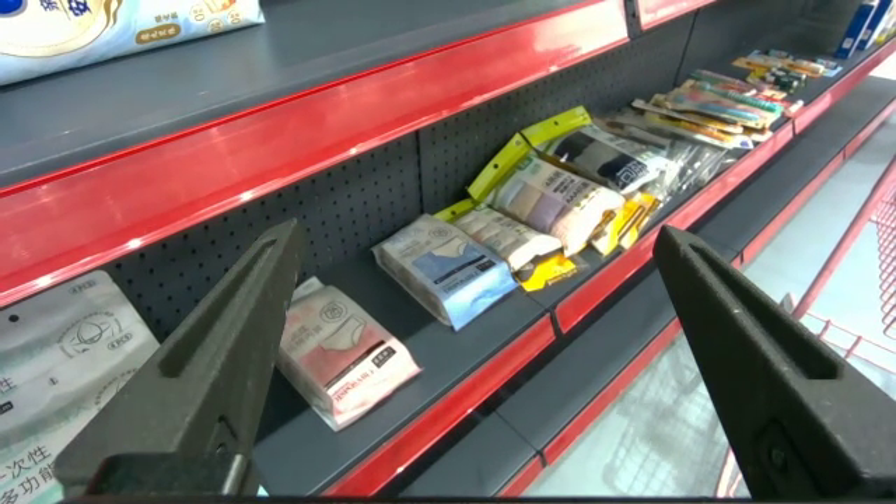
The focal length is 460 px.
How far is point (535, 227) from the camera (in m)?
0.764
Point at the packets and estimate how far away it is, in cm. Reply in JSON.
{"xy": [336, 357], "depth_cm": 58.0}
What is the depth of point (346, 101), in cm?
25.7
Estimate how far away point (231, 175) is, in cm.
23.3
